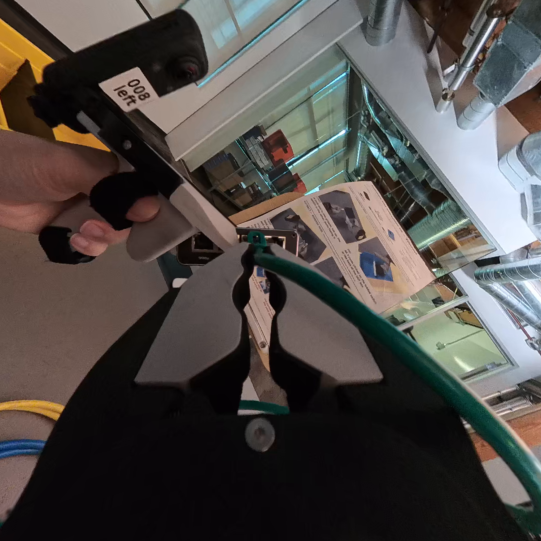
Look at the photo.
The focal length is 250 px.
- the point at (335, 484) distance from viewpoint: 4.6 cm
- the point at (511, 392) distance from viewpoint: 374.2 cm
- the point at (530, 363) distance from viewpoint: 327.0 cm
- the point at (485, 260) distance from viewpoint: 307.8 cm
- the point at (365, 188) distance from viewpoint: 60.7 cm
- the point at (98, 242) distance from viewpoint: 18.2 cm
